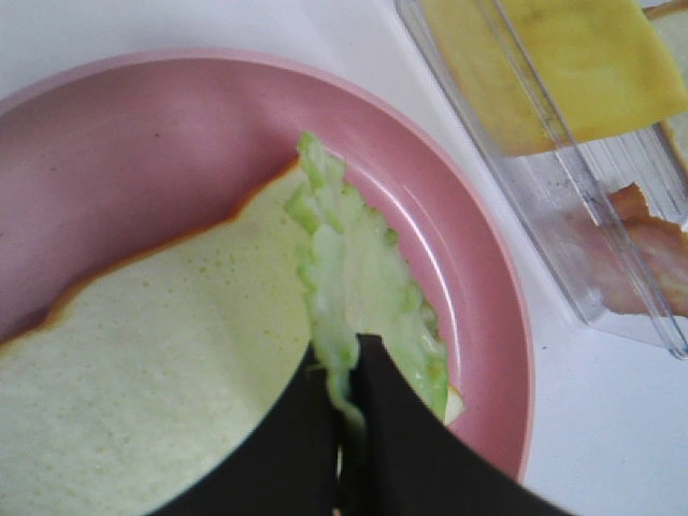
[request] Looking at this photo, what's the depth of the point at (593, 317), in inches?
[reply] 9.7
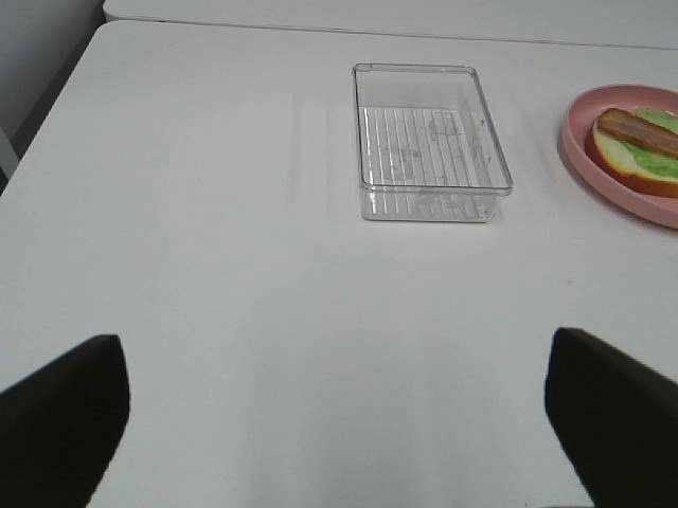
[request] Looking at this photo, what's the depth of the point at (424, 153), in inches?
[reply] 21.7
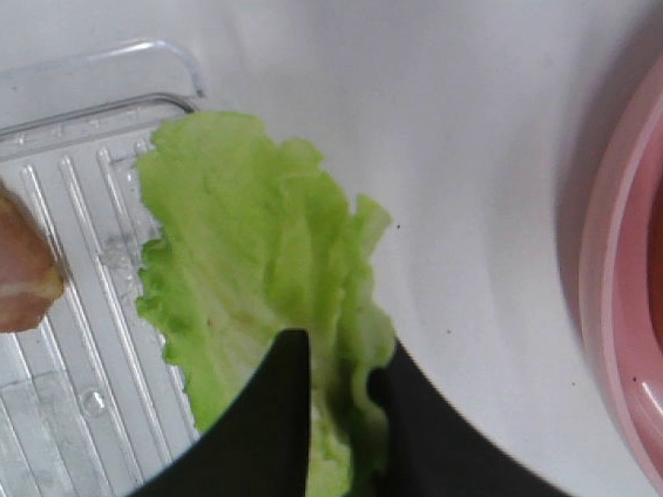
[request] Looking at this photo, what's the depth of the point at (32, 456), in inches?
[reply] 7.8
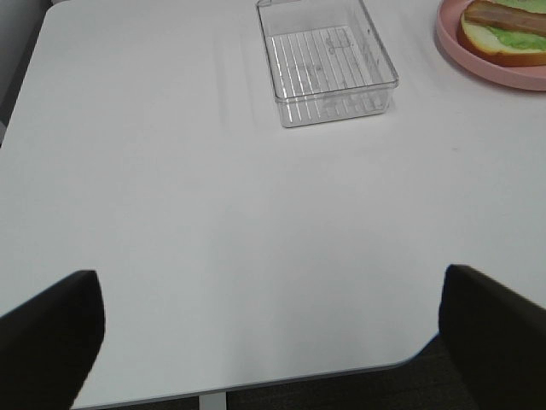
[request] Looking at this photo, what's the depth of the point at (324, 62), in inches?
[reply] 21.5
